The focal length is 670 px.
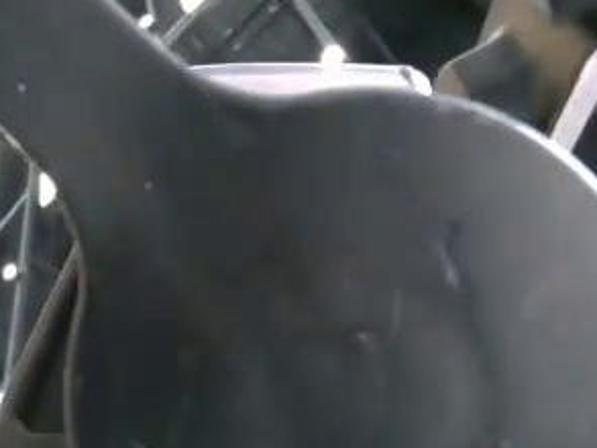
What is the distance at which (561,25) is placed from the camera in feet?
0.744

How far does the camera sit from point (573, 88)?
22.3 cm

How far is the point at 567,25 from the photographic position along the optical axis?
0.225 meters

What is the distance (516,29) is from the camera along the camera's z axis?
9.57 inches
